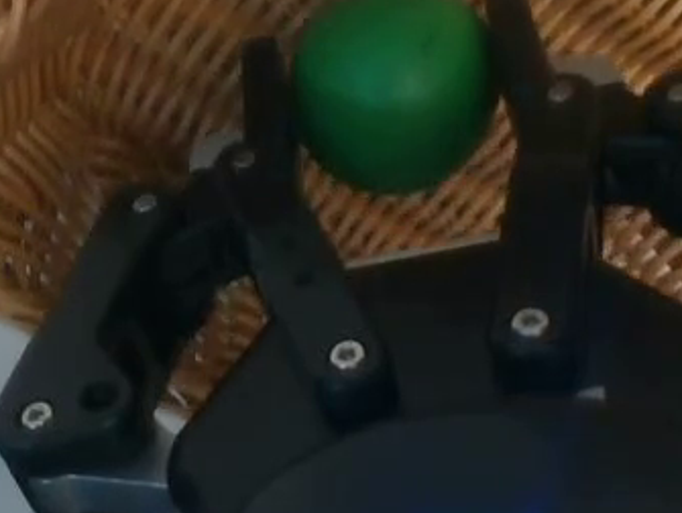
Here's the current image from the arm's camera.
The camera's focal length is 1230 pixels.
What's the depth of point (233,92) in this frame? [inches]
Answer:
Approx. 12.0 in
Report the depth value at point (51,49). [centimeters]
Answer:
Approx. 27.8 cm
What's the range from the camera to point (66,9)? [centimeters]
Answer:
Approx. 25.7 cm
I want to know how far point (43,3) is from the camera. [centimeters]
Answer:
Approx. 23.2 cm
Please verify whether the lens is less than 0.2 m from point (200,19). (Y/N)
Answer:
N
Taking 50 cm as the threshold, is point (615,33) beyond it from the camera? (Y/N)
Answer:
N
